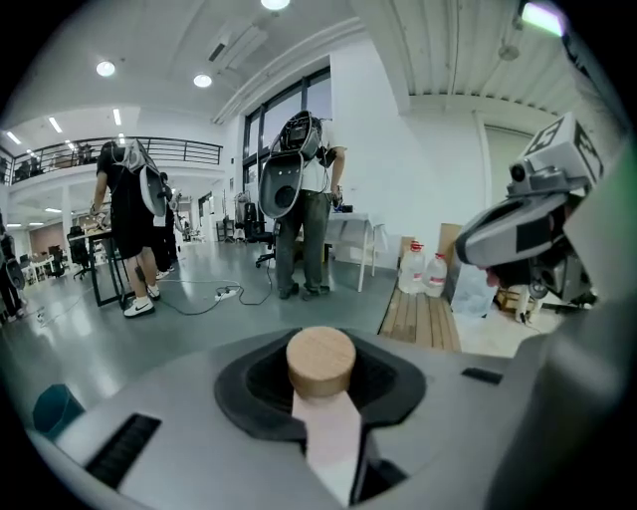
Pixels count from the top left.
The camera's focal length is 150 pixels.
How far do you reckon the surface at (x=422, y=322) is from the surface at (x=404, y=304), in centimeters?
29
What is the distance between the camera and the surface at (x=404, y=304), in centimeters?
139
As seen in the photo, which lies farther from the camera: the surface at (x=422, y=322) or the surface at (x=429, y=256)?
surface at (x=429, y=256)
